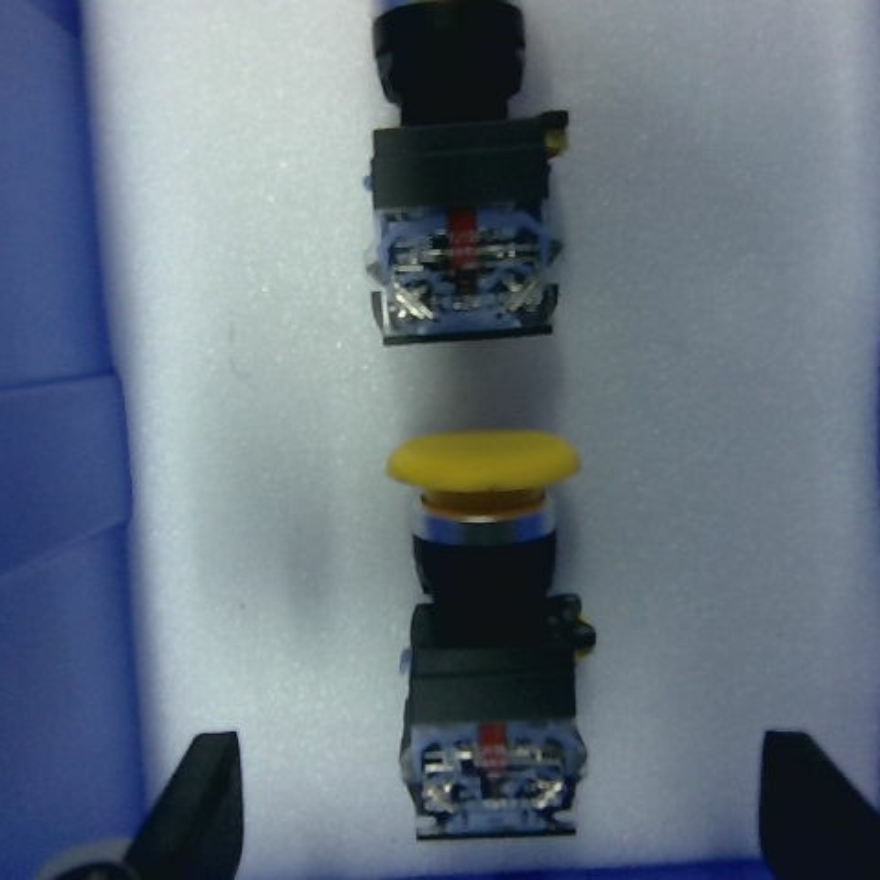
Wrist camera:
**Question:** In the end effector's frame, what displacement reaches the yellow button?
[A] 0.8 centimeters left, then 5.3 centimeters up, then 1.0 centimeters forward
[B] 0.8 centimeters left, then 5.3 centimeters down, then 1.0 centimeters forward
**Answer:** [A] 0.8 centimeters left, then 5.3 centimeters up, then 1.0 centimeters forward

